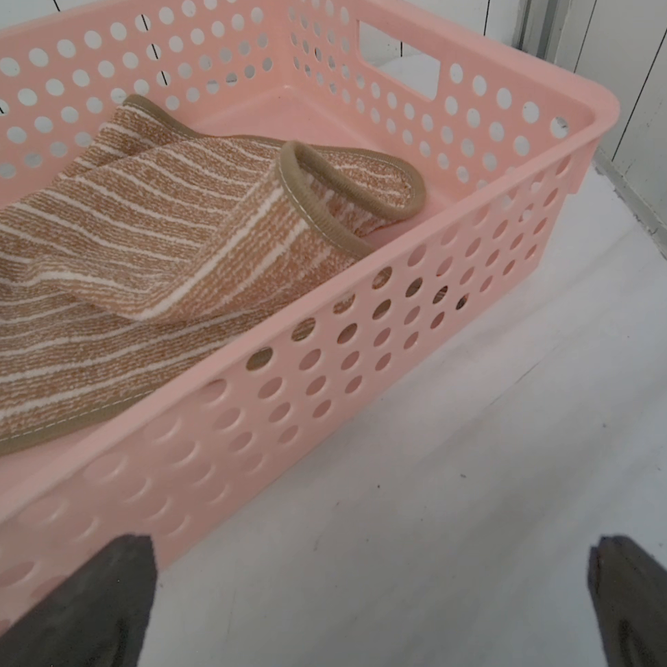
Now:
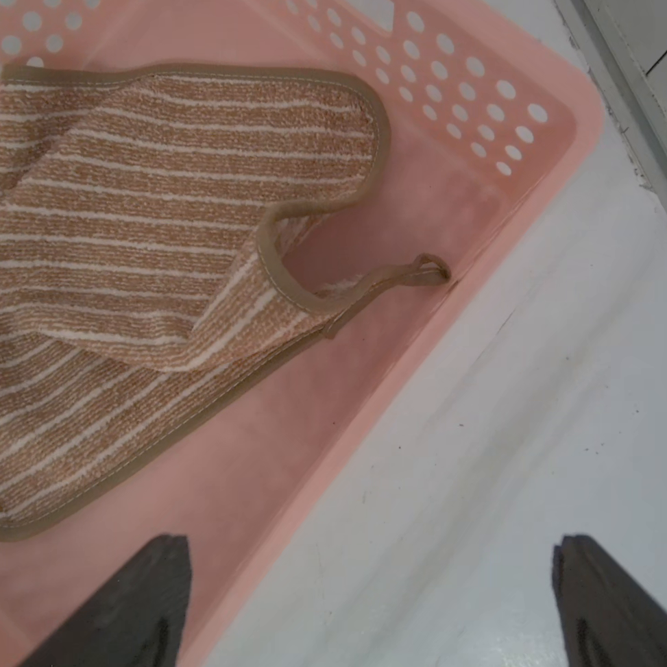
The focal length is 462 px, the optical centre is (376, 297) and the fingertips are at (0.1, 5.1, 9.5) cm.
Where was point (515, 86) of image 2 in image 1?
[538, 103]
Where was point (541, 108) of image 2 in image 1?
[560, 117]
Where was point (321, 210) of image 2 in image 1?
[346, 192]
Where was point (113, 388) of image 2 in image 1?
[81, 344]
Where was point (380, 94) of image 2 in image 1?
[420, 170]
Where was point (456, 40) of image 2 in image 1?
[488, 76]
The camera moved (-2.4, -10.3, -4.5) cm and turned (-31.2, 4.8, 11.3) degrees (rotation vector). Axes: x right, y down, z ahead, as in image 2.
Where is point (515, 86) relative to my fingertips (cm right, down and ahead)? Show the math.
Match in image 1: (538, 103)
Lens distortion: small
With the camera's turn undone = (538, 103) rotated by (31.2, -4.8, -11.3) degrees = (479, -372)
Shift in y = -372 − 86 = -458 px
Pixels from centre = -372 − 297 = -669 px
Depth = (focal length × move down − pixels from centre × move ahead) / shift = (462 × (-10.3) − (-669) × (-4.5)) / (-458) = (-4758.6 − 3010.5) / (-458) = -7769.1 / (-458) = 17.0 cm
Right of the camera ≈ 5.1 cm
Down from the camera ≈ -7.2 cm
From the fingertips = (right, down, depth) − fingertips = (5.1, -7.2, 17.0) − (0.1, 5.1, 9.5) = (5.0, -12.3, 7.5) cm
Between the fingers? no
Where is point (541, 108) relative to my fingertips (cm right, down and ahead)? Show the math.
Match in image 1: (560, 117)
Lens distortion: small
With the camera's turn undone = (560, 117) rotated by (31.2, -4.8, -11.3) degrees = (512, -344)
Shift in y = -344 − 108 = -452 px
Pixels from centre = -344 − 297 = -641 px
Depth = (focal length × move down − pixels from centre × move ahead) / shift = (462 × (-10.3) − (-641) × (-4.5)) / (-452) = (-4758.6 − 2884.5) / (-452) = -7643.1 / (-452) = 16.9 cm
Right of the camera ≈ 6.1 cm
Down from the camera ≈ -6.4 cm
From the fingertips = (right, down, depth) − fingertips = (6.1, -6.4, 16.9) − (0.1, 5.1, 9.5) = (6.0, -11.5, 7.4) cm
Between the fingers? no
